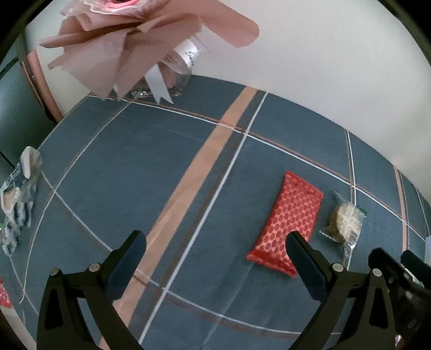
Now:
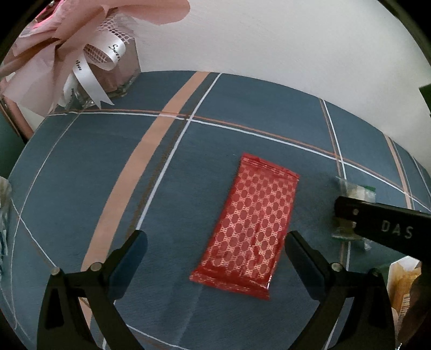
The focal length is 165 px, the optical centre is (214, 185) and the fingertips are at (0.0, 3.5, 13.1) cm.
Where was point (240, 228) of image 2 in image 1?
[283, 225]
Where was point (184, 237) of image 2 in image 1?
[242, 227]
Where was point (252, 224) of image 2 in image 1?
[291, 223]
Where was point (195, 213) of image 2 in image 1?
[251, 210]
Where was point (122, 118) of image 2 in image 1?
[180, 117]
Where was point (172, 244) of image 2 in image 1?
[232, 232]
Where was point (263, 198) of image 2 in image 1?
[299, 206]
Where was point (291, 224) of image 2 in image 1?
[315, 228]
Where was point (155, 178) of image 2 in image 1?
[219, 179]
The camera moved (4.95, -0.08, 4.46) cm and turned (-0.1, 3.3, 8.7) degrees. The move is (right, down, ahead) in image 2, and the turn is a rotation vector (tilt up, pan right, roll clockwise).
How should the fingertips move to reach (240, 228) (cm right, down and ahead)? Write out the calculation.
Same point in image 1: (283, 225)
Lens distortion: too large to triangulate
Depth ≈ 11.8 cm
Right of the camera = (x − centre x) × depth / focal length = (240 − 214) × 11.8 / 165 = 1.9 cm
Down from the camera = (y − centre y) × depth / focal length = (228 − 185) × 11.8 / 165 = 3.1 cm
From the fingertips = (right, down, depth) − fingertips = (1.9, 3.1, 11.8) − (0.0, 3.5, 13.1) = (1.9, -0.4, -1.3) cm
Is that point where the fingertips would close? yes
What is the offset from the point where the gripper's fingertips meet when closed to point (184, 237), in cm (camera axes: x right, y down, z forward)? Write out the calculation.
Same point in image 1: (242, 227)
Lens distortion: small
Without the rotation = (242, 227) rotated by (0.1, -3.3, -8.7) degrees = (238, 222)
Shift in x = 238 − 184 = 54 px
Pixels from centre = 238 − 214 = 24 px
Depth = (focal length × move right − pixels from centre × move ahead) / shift = (165 × 4.95 − 24 × 4.46) / 54 = (816.75 − 107.04) / 54 = 709.71 / 54 = 13.1 cm
Right of the camera ≈ -2.5 cm
Down from the camera ≈ 4.3 cm
From the fingertips = (right, down, depth) − fingertips = (-2.5, 4.3, 13.1) − (0.0, 3.5, 13.1) = (-2.5, 0.8, 0.0) cm
Is that point where the fingertips would close? maybe
